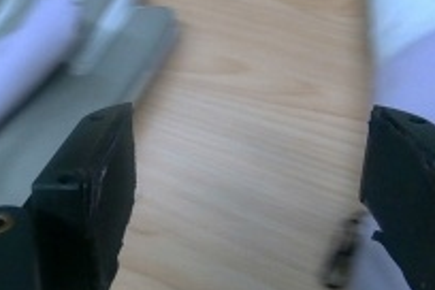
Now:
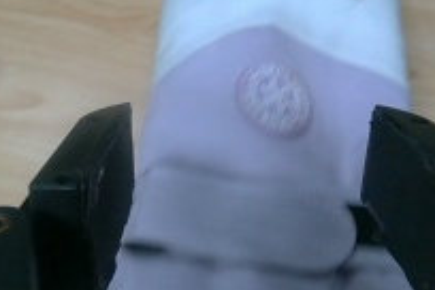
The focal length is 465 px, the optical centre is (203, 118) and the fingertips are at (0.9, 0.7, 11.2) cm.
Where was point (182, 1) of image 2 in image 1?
out of view
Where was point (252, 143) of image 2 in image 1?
out of view
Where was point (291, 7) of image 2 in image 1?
out of view
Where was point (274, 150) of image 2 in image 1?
out of view
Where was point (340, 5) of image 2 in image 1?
out of view
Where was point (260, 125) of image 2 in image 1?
out of view
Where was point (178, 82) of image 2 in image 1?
[419, 57]
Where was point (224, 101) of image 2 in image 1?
out of view
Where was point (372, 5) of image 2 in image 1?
out of view
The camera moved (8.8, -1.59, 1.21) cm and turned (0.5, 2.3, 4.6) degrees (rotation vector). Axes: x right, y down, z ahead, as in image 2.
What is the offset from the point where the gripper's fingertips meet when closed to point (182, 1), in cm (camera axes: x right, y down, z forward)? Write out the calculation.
Match in image 1: out of view, so can't triangulate
Estimated depth ≈ 20.6 cm
Right of the camera = (x - centre x) · depth / focal length = (182 - 203) · 20.6 / 465 = -0.9 cm
Down from the camera = (y - centre y) · depth / focal length = (1 - 118) · 20.6 / 465 = -5.2 cm
From the fingertips = (right, down, depth) - fingertips = (-0.9, -5.2, 20.6) - (0.9, 0.7, 11.2) = (-1.8, -5.9, 9.4) cm
Between the fingers? no
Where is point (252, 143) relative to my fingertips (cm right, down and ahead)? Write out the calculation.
Match in image 1: out of view, so can't triangulate
Estimated depth ≈ 16.1 cm
Right of the camera = (x - centre x) · depth / focal length = (252 - 203) · 16.1 / 465 = 1.7 cm
Down from the camera = (y - centre y) · depth / focal length = (143 - 118) · 16.1 / 465 = 0.9 cm
From the fingertips = (right, down, depth) - fingertips = (1.7, 0.9, 16.1) - (0.9, 0.7, 11.2) = (0.8, 0.2, 4.9) cm
Between the fingers? no
